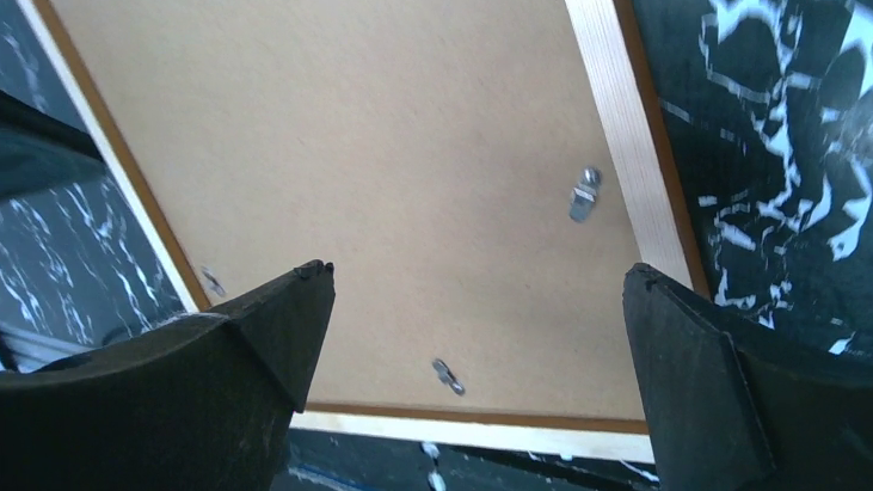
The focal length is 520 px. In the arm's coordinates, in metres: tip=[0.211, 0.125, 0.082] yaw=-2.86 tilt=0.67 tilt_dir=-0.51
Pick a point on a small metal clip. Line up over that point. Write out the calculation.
Small metal clip: pixel (586, 191)
Going straight down, the gripper lands at: (558, 198)
Error right in the image ≈ 0.011 m
Error up in the image ≈ 0.005 m
Image right, in the arm's axes = (cos(yaw), sin(yaw)) = (cos(-2.86), sin(-2.86)) = (-0.961, -0.278)
Image up, in the arm's axes = (-sin(yaw), cos(yaw)) = (0.278, -0.961)
Move = error right × image right + error up × image up = 0.011 × (-0.961, -0.278) + 0.005 × (0.278, -0.961) = (-0.009, -0.008) m
New position = tip + move = (0.211, 0.125) + (-0.009, -0.008) = (0.202, 0.117) m
Length of the move = √((-0.009)² + (-0.008)²) = 0.012 m
Lined up before moving (within 0.02 m)? 0.012 < 0.02, so yes
